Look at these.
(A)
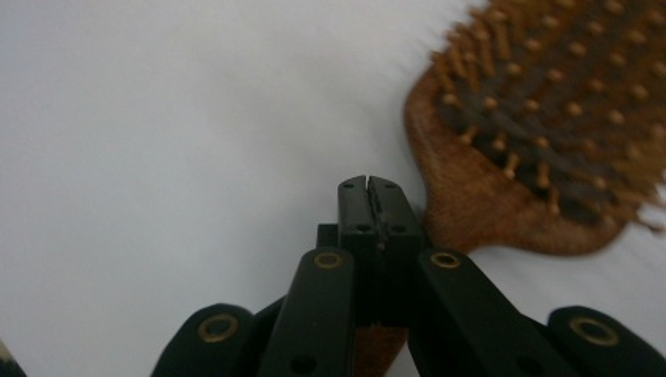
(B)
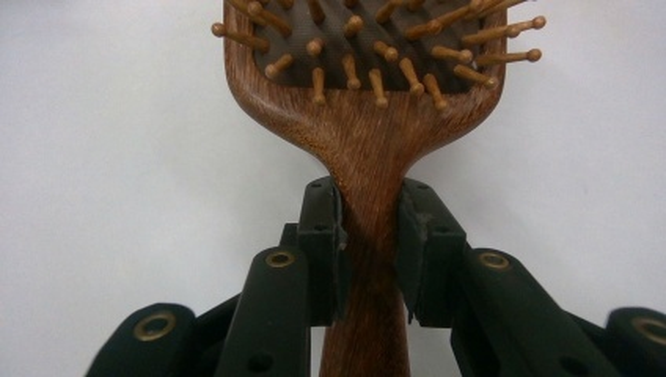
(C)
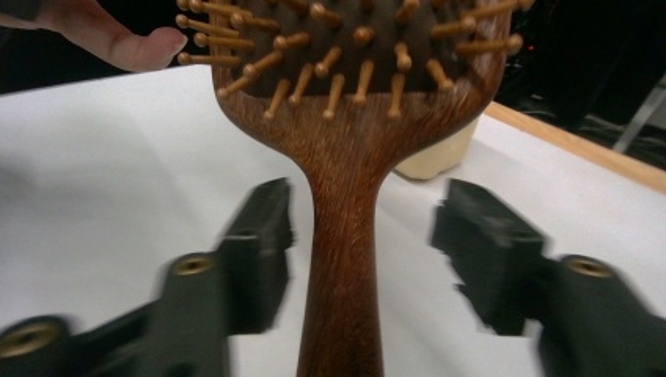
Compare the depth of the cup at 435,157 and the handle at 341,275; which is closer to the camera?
The handle.
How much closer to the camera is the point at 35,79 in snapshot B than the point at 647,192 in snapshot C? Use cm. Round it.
15 cm.
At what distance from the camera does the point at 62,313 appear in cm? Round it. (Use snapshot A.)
Approx. 11 cm.
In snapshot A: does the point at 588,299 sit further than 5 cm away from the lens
Yes.
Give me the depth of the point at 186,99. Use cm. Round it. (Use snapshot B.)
Approx. 18 cm.
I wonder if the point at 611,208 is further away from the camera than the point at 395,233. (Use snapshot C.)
Yes.
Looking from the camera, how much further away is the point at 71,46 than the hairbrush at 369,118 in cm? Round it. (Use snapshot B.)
Approx. 11 cm.
